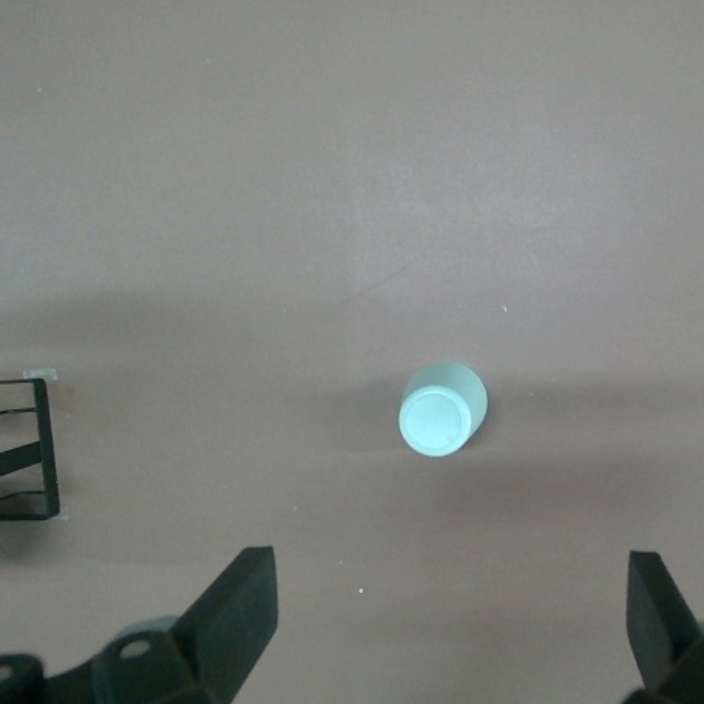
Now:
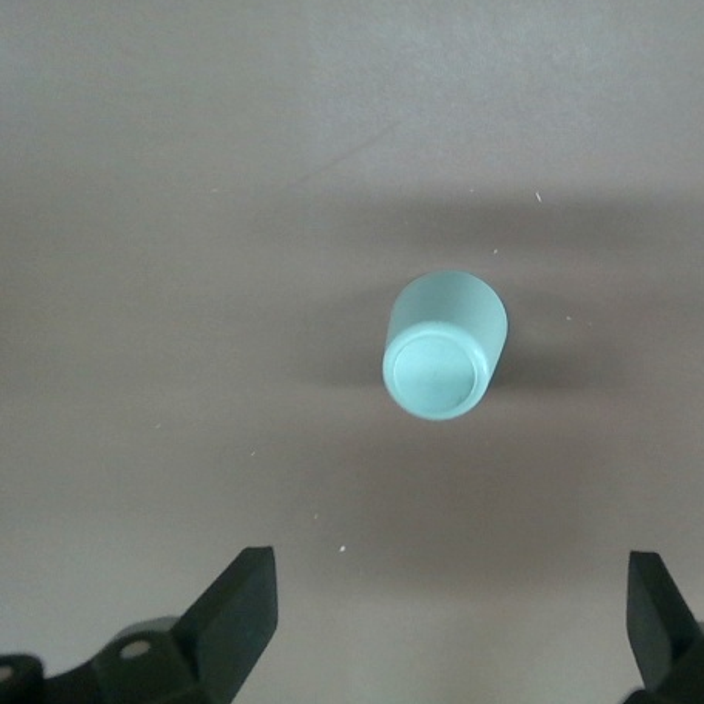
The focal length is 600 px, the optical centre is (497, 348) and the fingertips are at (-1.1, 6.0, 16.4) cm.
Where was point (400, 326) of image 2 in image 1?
[411, 390]
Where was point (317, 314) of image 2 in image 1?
[350, 395]
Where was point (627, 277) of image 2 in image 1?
[572, 362]
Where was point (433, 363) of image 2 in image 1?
[433, 413]
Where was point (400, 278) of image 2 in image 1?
[410, 368]
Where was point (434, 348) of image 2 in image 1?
[434, 403]
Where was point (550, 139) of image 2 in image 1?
[511, 271]
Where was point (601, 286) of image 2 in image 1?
[554, 370]
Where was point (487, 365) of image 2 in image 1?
[471, 417]
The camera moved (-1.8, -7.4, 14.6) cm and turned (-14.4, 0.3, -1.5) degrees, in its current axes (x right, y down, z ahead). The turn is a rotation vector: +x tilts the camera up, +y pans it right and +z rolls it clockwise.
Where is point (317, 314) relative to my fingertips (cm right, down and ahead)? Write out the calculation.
Same point in image 1: (350, 395)
Lens distortion: small
Corrected for the turn = (350, 395) rotated by (14.4, -0.3, 1.5) degrees = (346, 239)
Disparity in y = 239 − 314 = -75 px
Pixels from centre = 239 − 348 = -109 px
Depth = (focal length × move down − pixels from centre × move ahead) / disparity = (600 × (-7.4) − (-109) × 14.6) / (-75) = (-4440 − (-1591.4)) / (-75) = -2848.6 / (-75) = 38.0 cm
Right of the camera = (x − centre x) × depth / focal length = (317 − 497) × 38.0 / 600 = -11.4 cm
Down from the camera = (y − centre y) × depth / focal length = (314 − 348) × 38.0 / 600 = -2.2 cm
From the fingertips = (right, down, depth) − fingertips = (-11.4, -2.2, 38.0) − (-1.1, 6.0, 16.4) = (-10.3, -8.2, 21.6) cm
If I closed now, would that point be between the fingertips? no
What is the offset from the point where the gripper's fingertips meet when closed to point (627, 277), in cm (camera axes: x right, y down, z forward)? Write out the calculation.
Same point in image 1: (572, 362)
Lens distortion: small
Corrected for the turn = (572, 362) rotated by (14.4, -0.3, 1.5) degrees = (572, 211)
Disparity in y = 211 − 277 = -66 px
Pixels from centre = 211 − 348 = -137 px
Depth = (focal length × move down − pixels from centre × move ahead) / disparity = (600 × (-7.4) − (-137) × 14.6) / (-66) = (-4440 − (-2000.2)) / (-66) = -2439.8 / (-66) = 37.0 cm
Right of the camera = (x − centre x) × depth / focal length = (627 − 497) × 37.0 / 600 = 8.0 cm
Down from the camera = (y − centre y) × depth / focal length = (277 − 348) × 37.0 / 600 = -4.4 cm
From the fingertips = (right, down, depth) − fingertips = (8.0, -4.4, 37.0) − (-1.1, 6.0, 16.4) = (9.1, -10.4, 20.6) cm
If I closed now, would that point be between the fingertips? no
